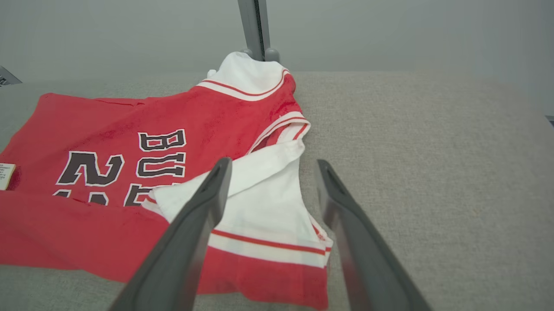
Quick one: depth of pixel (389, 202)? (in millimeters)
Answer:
190 mm.
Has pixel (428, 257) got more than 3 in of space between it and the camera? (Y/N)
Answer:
Y.
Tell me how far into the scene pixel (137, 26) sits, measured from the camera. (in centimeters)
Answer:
54.4 cm.
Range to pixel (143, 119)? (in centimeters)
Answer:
25.4 cm.
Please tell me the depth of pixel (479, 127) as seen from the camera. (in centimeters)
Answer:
23.3 cm.
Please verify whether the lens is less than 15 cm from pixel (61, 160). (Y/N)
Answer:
N.
